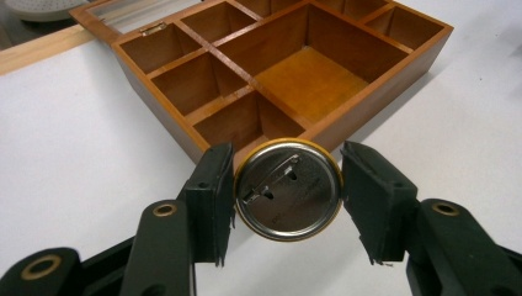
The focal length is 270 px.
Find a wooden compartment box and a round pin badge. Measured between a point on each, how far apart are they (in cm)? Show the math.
Wooden compartment box: pixel (289, 79), depth ≈ 28.2 cm
Round pin badge: pixel (287, 189), depth ≈ 9.5 cm
Offset across the image ≈ 8.9 cm
Depth offset = 28.2 - 9.5 = 18.7 cm
Straight-line distance = √(offset across the image² + depth offset²) = √(8.9² + 18.7²) = 20.7 cm
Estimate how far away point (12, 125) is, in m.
0.26
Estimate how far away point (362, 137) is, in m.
0.24
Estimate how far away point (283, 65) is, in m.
0.29
